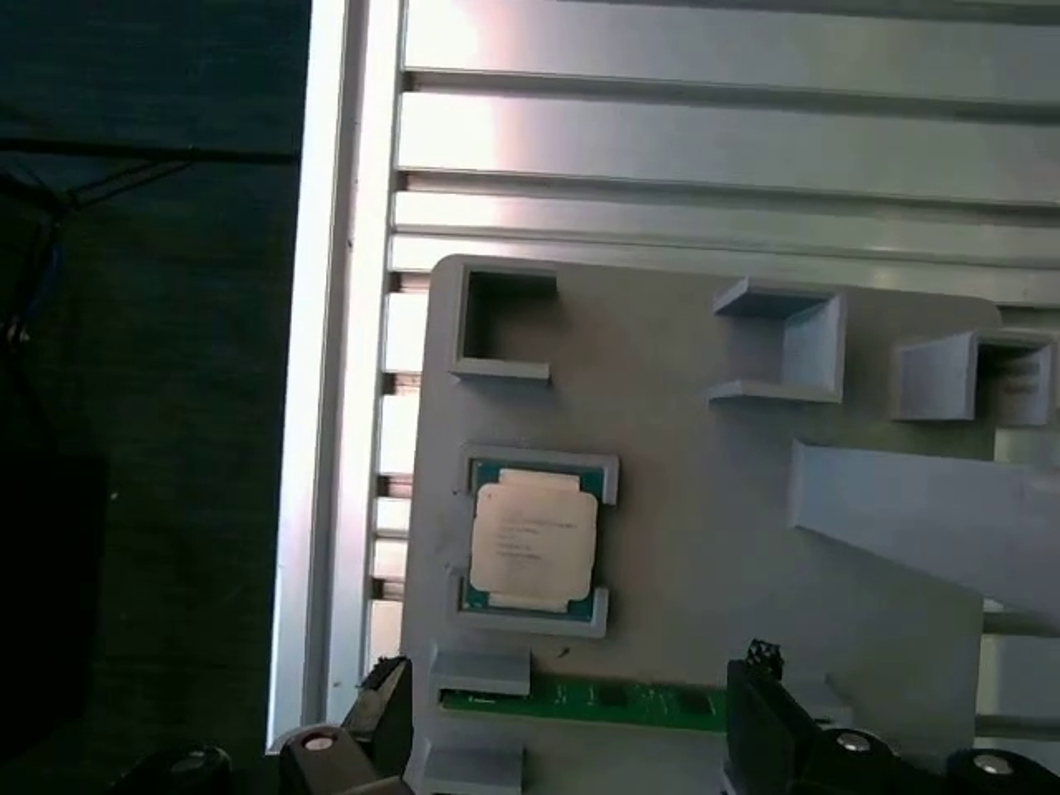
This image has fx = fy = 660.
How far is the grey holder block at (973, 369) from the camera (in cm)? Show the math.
Physical span ≈ 2.8 cm
Edge pixels: (973, 332), (973, 418)
Span in pixels = 418 − 332 = 86 px
Distance = focal length × physical span ÷ span in pixels = 660 × 2.8 ÷ 86 = 21.5 cm
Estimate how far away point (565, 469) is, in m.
0.236
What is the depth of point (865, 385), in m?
0.247
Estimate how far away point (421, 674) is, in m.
0.245
